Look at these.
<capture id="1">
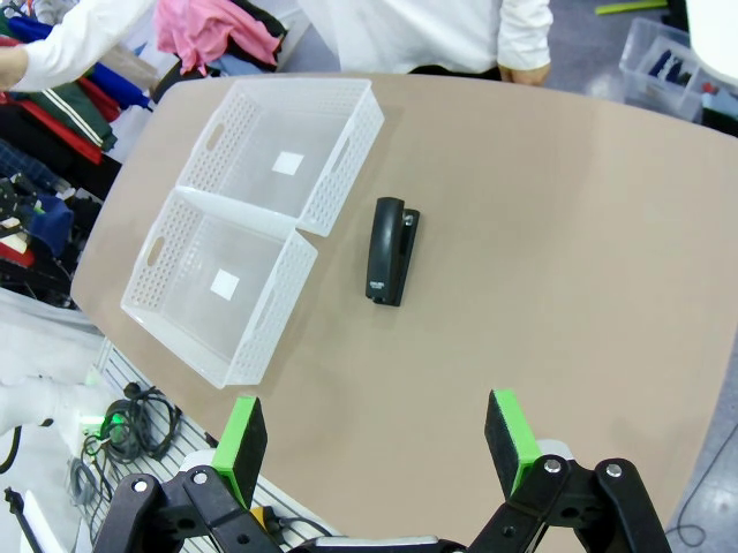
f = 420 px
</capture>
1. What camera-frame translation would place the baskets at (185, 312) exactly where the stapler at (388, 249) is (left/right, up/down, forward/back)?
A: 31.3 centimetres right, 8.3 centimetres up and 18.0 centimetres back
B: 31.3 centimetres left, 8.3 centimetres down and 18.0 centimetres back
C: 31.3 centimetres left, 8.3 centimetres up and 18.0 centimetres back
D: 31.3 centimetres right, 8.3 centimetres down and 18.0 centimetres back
A
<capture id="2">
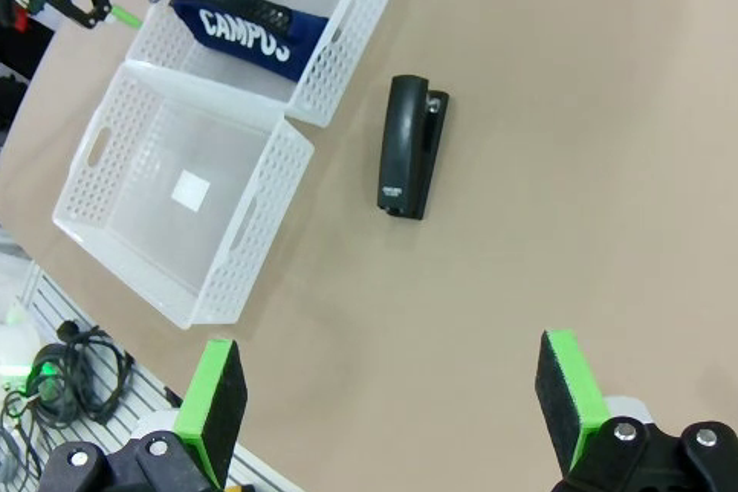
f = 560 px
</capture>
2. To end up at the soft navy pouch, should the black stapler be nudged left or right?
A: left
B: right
A
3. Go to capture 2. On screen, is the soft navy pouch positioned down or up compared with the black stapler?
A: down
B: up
B
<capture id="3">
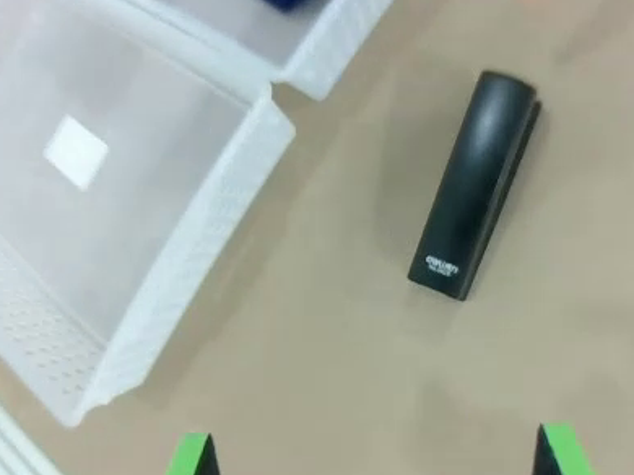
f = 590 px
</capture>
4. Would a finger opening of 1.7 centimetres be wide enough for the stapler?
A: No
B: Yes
A
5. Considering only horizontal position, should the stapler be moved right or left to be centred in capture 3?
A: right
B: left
B
